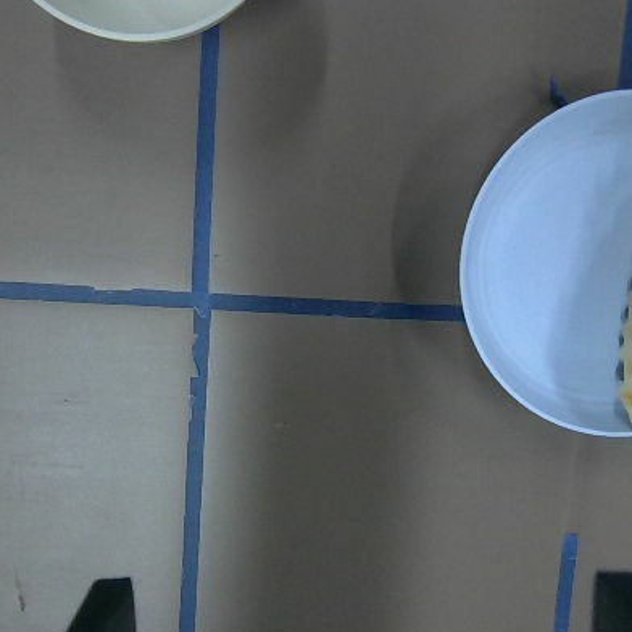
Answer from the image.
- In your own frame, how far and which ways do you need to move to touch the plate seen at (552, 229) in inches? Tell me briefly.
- Looks like 5 in right, 3 in up and 12 in forward.
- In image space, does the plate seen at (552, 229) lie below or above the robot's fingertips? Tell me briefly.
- The plate seen at (552, 229) appears above the robot's fingertips in the photo.
